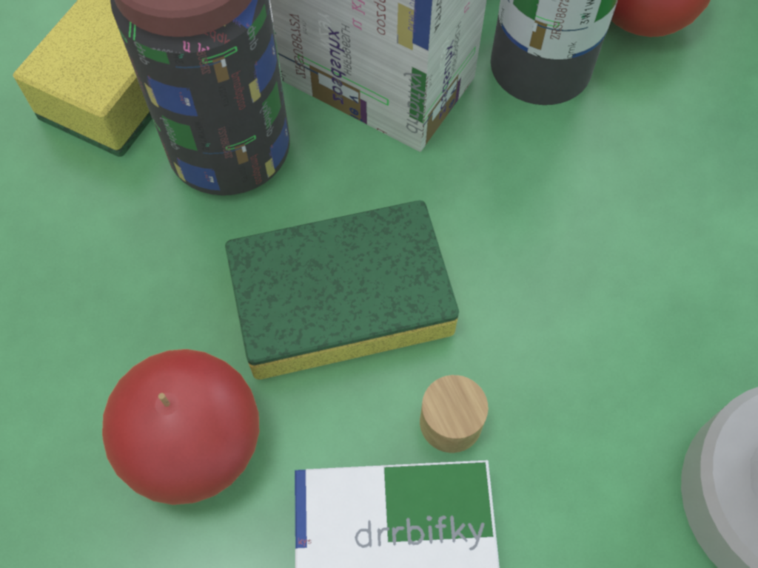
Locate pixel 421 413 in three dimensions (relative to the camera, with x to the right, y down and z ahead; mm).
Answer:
(20, 60, 407)

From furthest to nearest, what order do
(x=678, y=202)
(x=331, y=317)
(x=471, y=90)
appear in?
(x=471, y=90)
(x=678, y=202)
(x=331, y=317)

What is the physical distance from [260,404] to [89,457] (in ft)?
0.274

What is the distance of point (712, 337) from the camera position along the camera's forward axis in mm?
443

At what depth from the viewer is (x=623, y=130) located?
498 mm

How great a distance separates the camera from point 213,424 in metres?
0.364

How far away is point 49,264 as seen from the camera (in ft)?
1.511

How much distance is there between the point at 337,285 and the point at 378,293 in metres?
0.020

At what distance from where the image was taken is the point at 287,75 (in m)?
0.504

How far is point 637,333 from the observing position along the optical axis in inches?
17.49

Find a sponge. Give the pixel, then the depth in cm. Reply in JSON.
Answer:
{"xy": [340, 289], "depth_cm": 42.5}

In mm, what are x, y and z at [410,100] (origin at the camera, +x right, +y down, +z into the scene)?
(16, -95, 456)

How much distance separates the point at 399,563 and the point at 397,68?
0.236m

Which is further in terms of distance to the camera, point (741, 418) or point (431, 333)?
point (431, 333)

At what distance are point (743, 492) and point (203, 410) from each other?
0.231 meters

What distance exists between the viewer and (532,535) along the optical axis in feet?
1.316

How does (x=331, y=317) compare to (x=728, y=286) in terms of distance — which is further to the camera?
(x=728, y=286)

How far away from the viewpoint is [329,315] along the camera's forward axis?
41.9 centimetres
